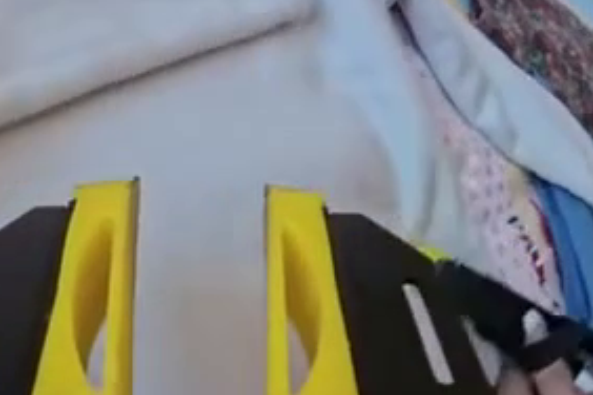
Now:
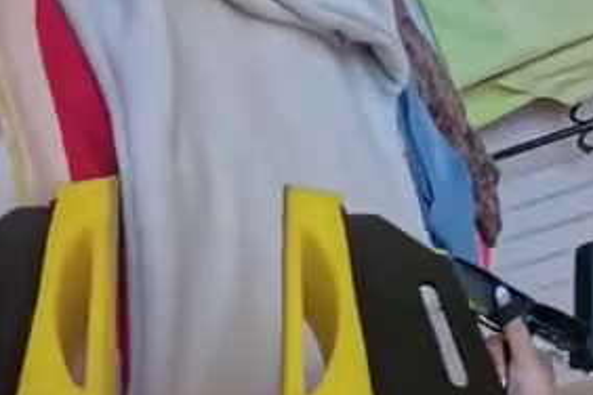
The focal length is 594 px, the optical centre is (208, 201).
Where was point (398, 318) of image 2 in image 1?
on the gripper
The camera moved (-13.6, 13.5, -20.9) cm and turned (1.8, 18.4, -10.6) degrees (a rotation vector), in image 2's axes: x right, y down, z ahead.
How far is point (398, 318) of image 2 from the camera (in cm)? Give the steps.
In image 1: it moves with the camera, so can't triangulate
Depth ≈ 9.0 cm
